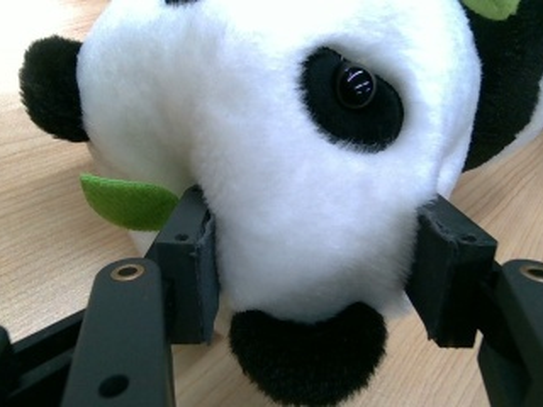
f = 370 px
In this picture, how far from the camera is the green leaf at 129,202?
11 cm.
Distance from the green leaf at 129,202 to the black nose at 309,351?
7 cm or so.
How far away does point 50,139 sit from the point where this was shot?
I'd estimate 16 cm.
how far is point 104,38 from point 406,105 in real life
Approximately 8 cm.
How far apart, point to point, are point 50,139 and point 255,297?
About 13 cm apart.
